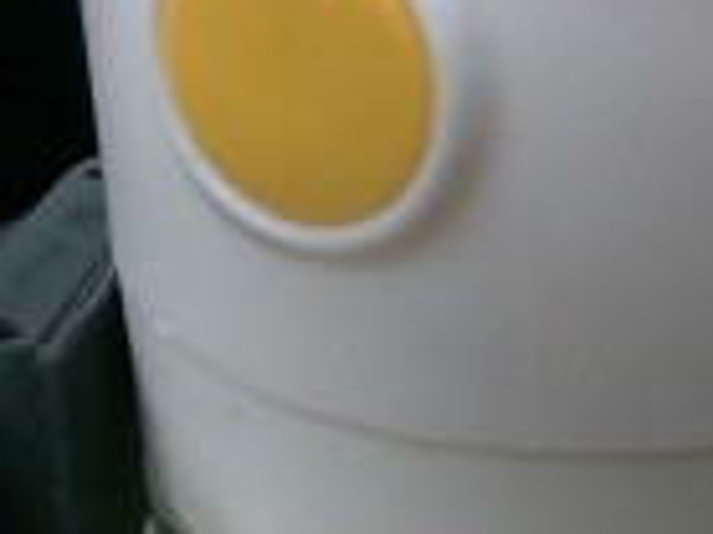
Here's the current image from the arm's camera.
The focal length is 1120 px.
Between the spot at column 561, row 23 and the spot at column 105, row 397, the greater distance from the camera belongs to the spot at column 105, row 397.
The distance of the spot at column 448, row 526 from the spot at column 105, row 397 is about 3 cm.
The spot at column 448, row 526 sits 6 cm from the camera.
